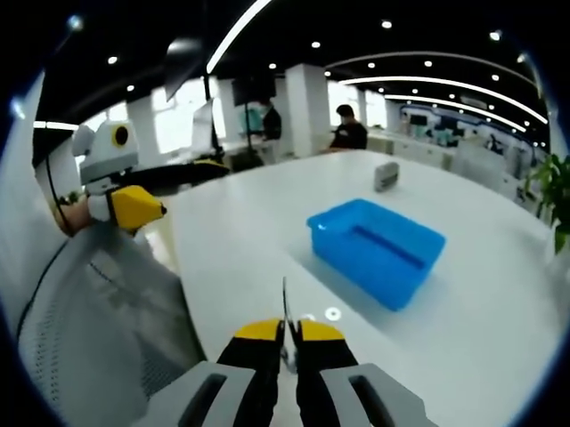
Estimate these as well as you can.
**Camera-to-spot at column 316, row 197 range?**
46.6 centimetres

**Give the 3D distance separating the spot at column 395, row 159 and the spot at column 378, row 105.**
580.6 centimetres

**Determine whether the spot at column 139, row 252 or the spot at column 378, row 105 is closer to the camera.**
the spot at column 139, row 252

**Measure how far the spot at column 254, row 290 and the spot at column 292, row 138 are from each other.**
458.3 centimetres

